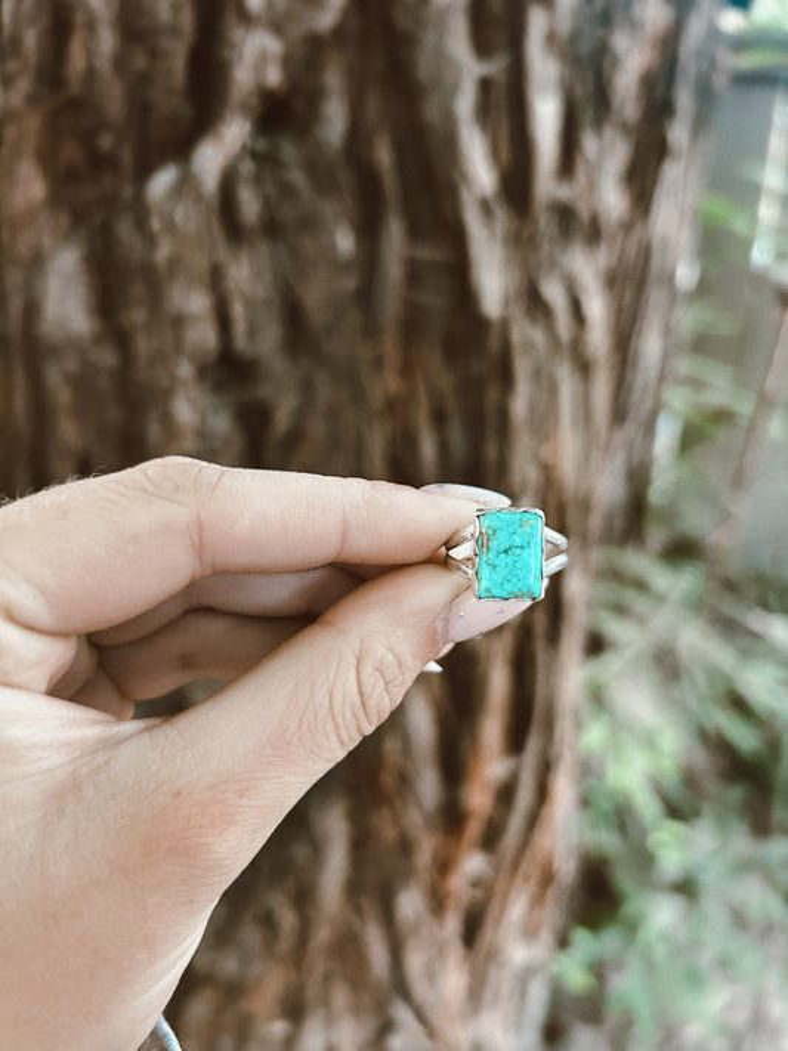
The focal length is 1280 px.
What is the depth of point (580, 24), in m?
0.307
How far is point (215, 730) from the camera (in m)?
0.199
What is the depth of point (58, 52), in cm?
30.1
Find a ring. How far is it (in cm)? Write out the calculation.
Pixel: (507, 553)
Edge pixels: (447, 552), (568, 556)
Size in the image = √((568 - 447)² + (556 - 552)²) = 121 px
Actual size ≈ 2.0 cm
Depth = focal length · actual size / size in the image = 1280 · 2.0 / 121 = 21.2 cm
